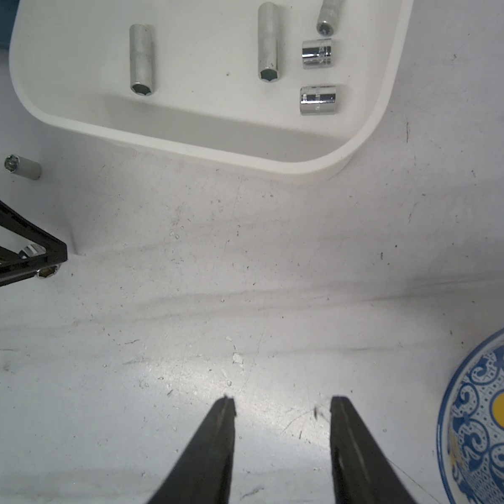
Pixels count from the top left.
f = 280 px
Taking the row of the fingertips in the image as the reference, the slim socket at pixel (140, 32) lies above it.
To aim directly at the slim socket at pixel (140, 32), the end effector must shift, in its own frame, up.
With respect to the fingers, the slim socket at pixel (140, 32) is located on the left.
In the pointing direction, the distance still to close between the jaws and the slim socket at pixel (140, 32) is 0.222 m.
